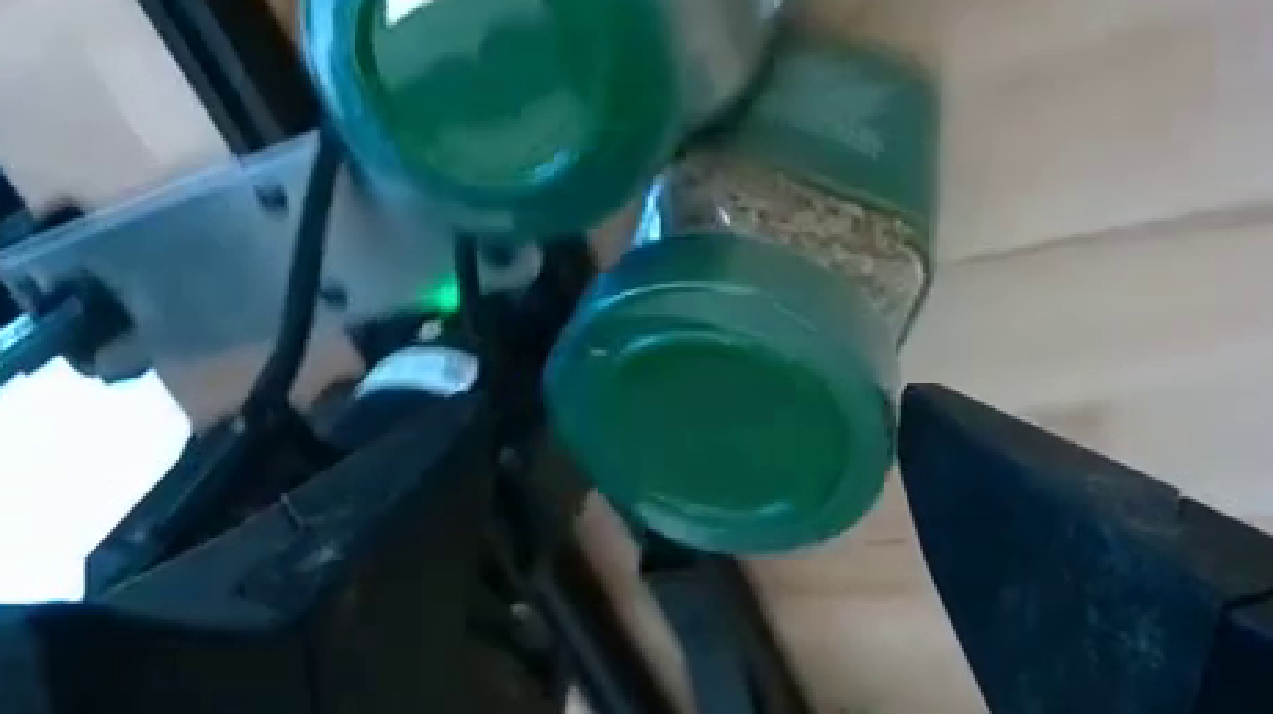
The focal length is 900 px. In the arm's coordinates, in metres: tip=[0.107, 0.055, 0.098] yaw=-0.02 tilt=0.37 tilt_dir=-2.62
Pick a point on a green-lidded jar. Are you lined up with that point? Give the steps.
Green-lidded jar: pixel (723, 384)
Going straight down, the gripper lands at: (692, 411)
Gap right in the picture ≈ 0.004 m
Gap up in the picture ≈ 0.005 m
Picture right, in the arm's axes = (cos(yaw), sin(yaw)) = (cos(-0.02), sin(-0.02)) = (1.000, -0.020)
Picture up, in the arm's axes = (-sin(yaw), cos(yaw)) = (0.020, 1.000)
Move = gap right · picture right + gap up · picture up = 0.004 · (1.000, -0.020) + 0.005 · (0.020, 1.000) = (0.004, 0.005) m
New position = tip + move = (0.107, 0.055) + (0.004, 0.005) = (0.111, 0.060) m
Distance to move = √(0.004² + 0.005²) = 0.006 m
Lined up (within 0.02 m)? 0.006 < 0.02, so yes
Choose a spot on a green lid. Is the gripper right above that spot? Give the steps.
Green lid: pixel (491, 53)
Going straight down, the gripper lands at: (692, 411)
Gap right in the picture ≈ -0.025 m
Gap up in the picture ≈ 0.043 m
Picture right, in the arm's axes = (cos(yaw), sin(yaw)) = (cos(-0.02), sin(-0.02)) = (1.000, -0.020)
Picture up, in the arm's axes = (-sin(yaw), cos(yaw)) = (0.020, 1.000)
Move = gap right · picture right + gap up · picture up = -0.025 · (1.000, -0.020) + 0.043 · (0.020, 1.000) = (-0.024, 0.043) m
New position = tip + move = (0.107, 0.055) + (-0.024, 0.043) = (0.083, 0.098) m
Distance to move = √((-0.024)² + 0.043²) = 0.049 m
Lined up (within 0.02 m)? 0.049 ≥ 0.02, so no
